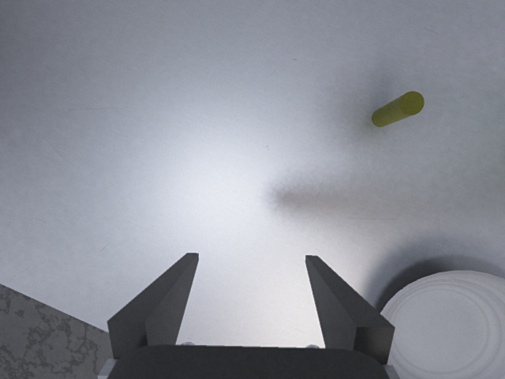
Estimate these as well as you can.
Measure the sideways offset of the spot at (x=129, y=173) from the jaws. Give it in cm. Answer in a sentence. The lateral offset of the spot at (x=129, y=173) from the gripper fingertips is 15.2 cm to the left.
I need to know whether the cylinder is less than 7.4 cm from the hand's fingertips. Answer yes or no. No.
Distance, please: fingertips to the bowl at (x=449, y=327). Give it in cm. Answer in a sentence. The Euclidean distance from the gripper fingertips to the bowl is 27.9 cm.
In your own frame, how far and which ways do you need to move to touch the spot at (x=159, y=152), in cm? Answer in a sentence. To land the fingertips on the spot at (x=159, y=152), translate the gripper 11.3 cm to the left, 4.0 cm up and 16.4 cm forward.
